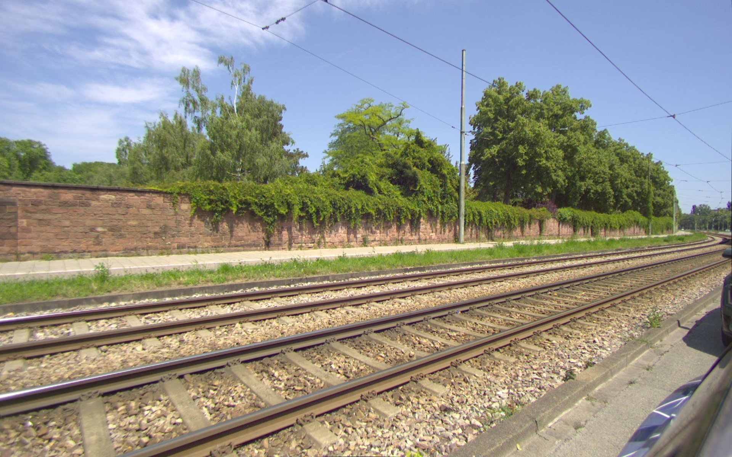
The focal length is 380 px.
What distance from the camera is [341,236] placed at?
689 inches

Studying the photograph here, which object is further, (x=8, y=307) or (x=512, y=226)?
(x=512, y=226)

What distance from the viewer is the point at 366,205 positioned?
18.1 m

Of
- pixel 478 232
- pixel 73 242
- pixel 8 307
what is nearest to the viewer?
pixel 8 307

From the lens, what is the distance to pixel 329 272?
9.91 m

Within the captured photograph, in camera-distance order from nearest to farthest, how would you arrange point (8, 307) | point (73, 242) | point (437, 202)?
point (8, 307)
point (73, 242)
point (437, 202)

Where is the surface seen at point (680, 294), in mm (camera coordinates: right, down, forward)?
(7122, 1506, 8447)

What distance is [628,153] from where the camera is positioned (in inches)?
2358

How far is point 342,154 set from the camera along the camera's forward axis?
125 feet

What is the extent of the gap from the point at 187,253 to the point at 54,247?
3.58m

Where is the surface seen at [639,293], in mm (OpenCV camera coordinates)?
(6262, 1510, 8513)

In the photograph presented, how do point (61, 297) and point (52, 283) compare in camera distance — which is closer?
point (61, 297)

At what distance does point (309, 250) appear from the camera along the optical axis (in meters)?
15.8

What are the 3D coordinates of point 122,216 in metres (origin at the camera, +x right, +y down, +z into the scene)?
(-7.46, -0.24, 11.83)

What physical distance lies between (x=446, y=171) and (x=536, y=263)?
29.0ft

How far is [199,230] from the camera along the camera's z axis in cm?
1328

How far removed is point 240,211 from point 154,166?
104ft

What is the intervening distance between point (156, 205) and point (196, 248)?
6.14 feet

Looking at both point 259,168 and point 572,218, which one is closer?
point 259,168

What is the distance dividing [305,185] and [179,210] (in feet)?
18.2

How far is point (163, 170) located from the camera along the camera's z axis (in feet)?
129

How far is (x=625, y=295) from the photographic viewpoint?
800 centimetres

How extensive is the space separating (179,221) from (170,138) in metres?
29.2
